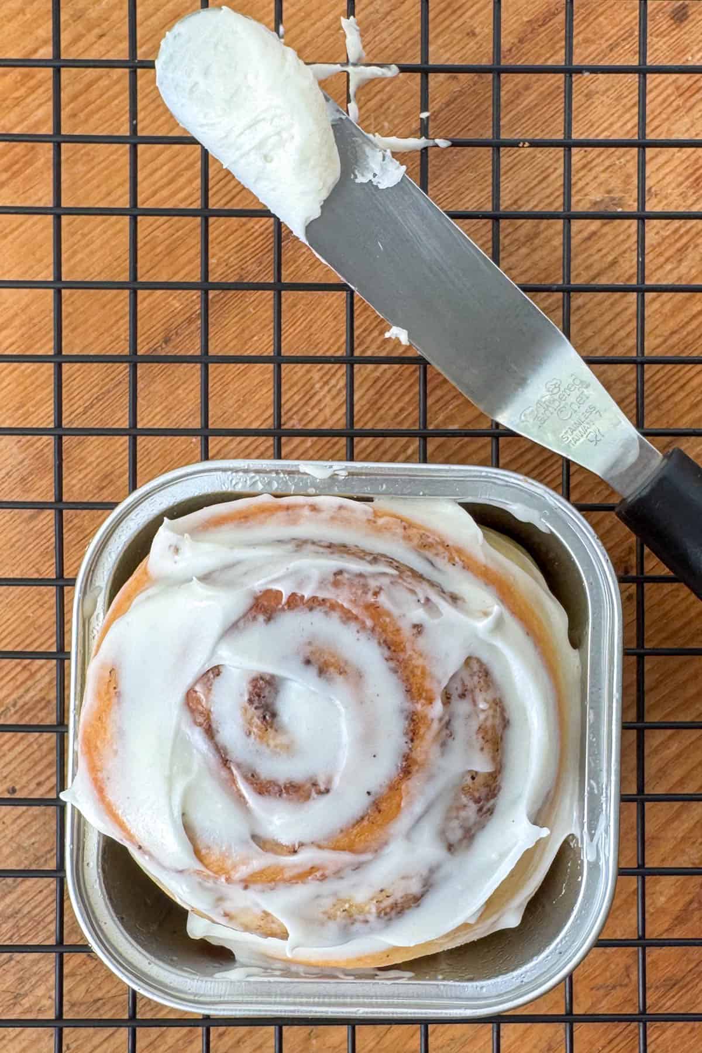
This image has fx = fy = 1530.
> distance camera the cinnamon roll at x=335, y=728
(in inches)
10.5 inches
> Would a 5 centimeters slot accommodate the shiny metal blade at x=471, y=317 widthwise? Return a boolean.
True
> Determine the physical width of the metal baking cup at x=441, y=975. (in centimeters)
11.4 centimeters
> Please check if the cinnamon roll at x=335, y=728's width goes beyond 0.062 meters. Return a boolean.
True
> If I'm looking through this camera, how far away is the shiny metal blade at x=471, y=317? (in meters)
0.299 meters
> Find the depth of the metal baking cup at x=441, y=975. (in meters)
0.296 meters
